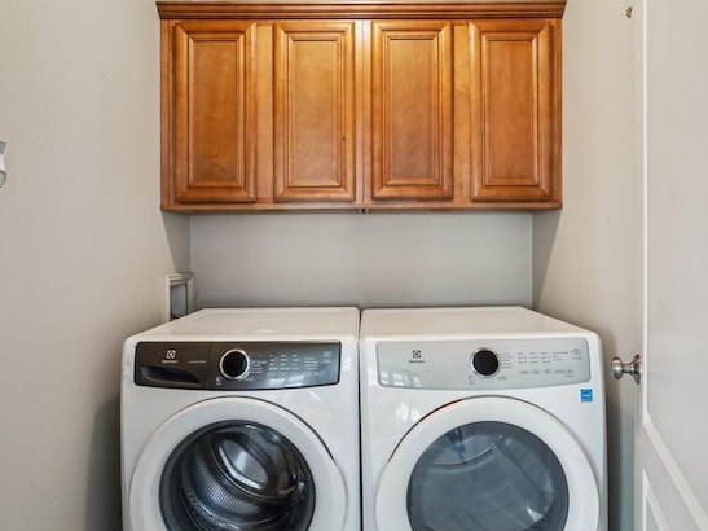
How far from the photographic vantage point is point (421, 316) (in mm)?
1567

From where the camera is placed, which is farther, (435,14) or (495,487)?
(435,14)

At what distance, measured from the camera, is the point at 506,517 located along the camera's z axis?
3.86ft

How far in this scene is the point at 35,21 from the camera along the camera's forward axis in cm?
102

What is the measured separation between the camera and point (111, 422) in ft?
4.45

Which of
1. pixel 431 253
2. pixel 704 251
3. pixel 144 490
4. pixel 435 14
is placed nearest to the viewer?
pixel 704 251

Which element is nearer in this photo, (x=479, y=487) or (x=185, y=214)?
(x=479, y=487)

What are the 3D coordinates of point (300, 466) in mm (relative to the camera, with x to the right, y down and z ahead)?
(-141, 537, 1182)

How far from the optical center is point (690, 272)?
2.24 feet

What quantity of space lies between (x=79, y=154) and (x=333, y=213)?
3.29 feet

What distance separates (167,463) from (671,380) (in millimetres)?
1147

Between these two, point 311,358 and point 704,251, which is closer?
point 704,251

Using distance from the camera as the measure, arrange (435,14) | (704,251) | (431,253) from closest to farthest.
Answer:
(704,251) → (435,14) → (431,253)

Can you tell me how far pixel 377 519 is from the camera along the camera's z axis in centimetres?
111

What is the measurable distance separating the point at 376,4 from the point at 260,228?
1.01m

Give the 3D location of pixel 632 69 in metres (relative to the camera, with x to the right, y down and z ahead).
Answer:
(0.73, -0.52, 1.15)

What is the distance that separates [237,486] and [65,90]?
3.79 feet

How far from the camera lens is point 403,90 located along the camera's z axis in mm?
1664

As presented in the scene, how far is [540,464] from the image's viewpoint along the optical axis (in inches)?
45.3

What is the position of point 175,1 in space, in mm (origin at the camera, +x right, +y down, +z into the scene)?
(-658, -972, 1637)

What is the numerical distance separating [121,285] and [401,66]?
125cm

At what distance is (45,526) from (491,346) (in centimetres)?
117

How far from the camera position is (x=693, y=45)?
26.4 inches
